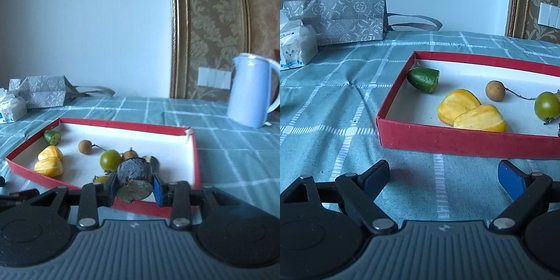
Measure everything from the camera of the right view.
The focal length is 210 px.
true width of the green chunk located at (x=424, y=80) (mm): 42
the green chunk located at (x=424, y=80) camera range (mm): 257
camera depth of the brown round fruit located at (x=495, y=90) (mm): 253
